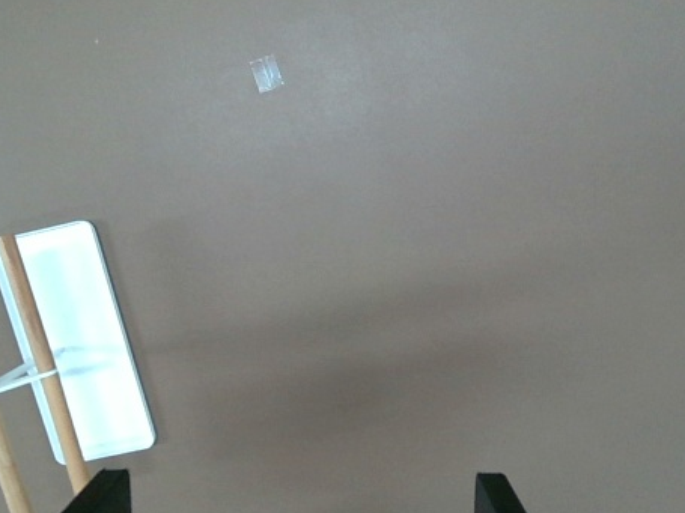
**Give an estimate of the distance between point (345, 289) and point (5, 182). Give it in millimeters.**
Best guess: 345 mm.

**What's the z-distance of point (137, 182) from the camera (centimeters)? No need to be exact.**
The camera is 56 cm from point (137, 182).

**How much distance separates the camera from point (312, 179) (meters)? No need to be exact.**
I'd say 0.56 m.

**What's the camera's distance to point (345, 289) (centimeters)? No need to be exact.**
About 57 cm from the camera.

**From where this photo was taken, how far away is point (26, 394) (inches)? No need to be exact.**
Close to 23 in.

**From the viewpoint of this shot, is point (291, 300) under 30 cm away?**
nope

